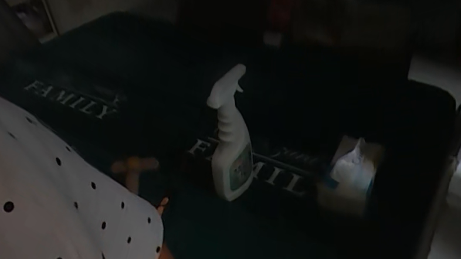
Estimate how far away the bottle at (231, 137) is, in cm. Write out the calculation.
Opposite edges: (225, 74), (234, 199)
Physical size ≈ 22.5 cm
Size in the image = √((234 − 225)² + (199 − 74)²) = 125 px
Focal length ≈ 400 px
Distance from the camera = focal length × physical size ÷ size in the image = 400 × 22.5 ÷ 125 = 72.0 cm
